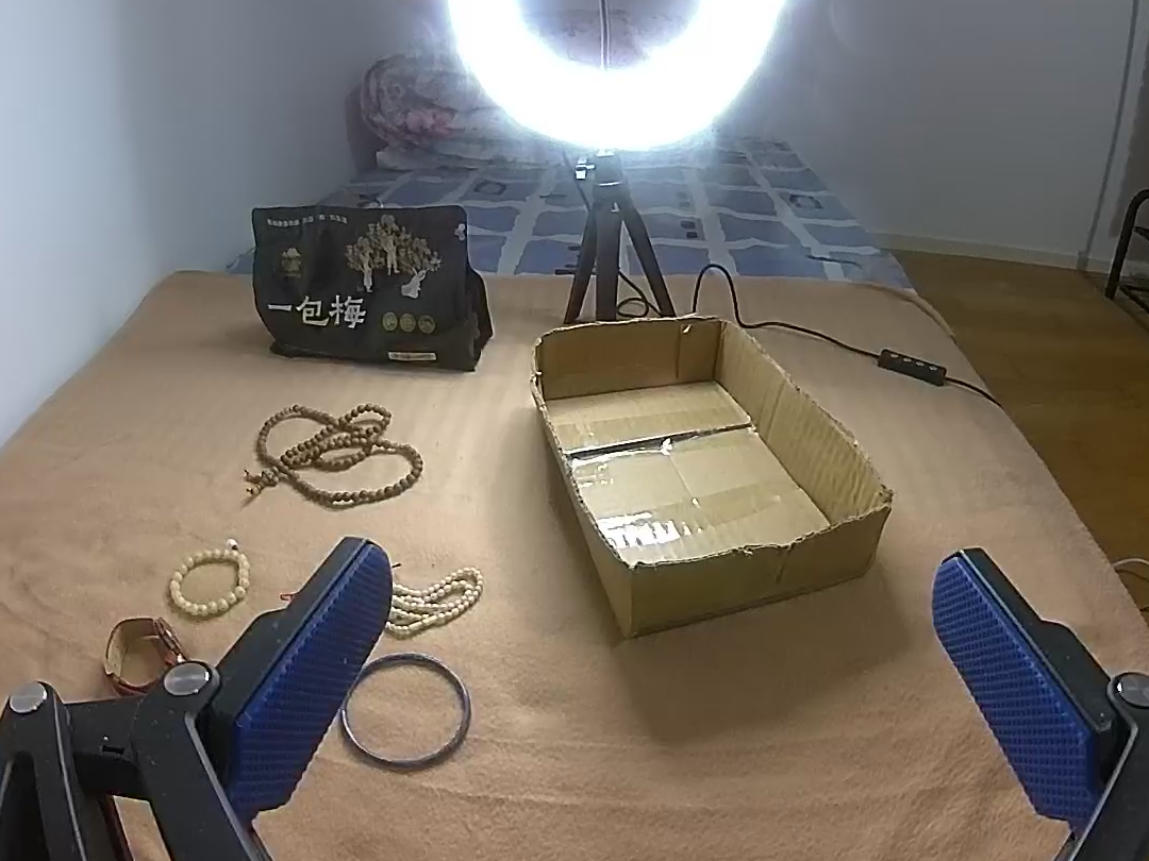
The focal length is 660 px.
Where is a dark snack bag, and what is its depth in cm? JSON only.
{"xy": [346, 283], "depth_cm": 56.2}
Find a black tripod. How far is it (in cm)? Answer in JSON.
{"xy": [612, 210], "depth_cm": 56.0}
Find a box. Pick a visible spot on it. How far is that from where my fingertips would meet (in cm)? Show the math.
Where the fingertips would meet: pixel (661, 532), depth ≈ 12.9 cm
Box: pixel (718, 489), depth ≈ 44.9 cm
Ahead = object depth − fingertip depth = 44.9 − 12.9 = 32.0 cm
Right of the fingertips ≈ 4.2 cm
Down from the fingertips ≈ 6.0 cm
Total distance = √(ahead² + right² + down²) = √(32.0² + 4.2² + 6.0²) = 32.8 cm
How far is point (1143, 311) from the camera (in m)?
1.673
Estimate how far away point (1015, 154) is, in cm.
177.4
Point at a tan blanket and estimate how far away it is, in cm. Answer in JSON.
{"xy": [778, 796], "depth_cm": 25.7}
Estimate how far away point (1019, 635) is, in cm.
7.7
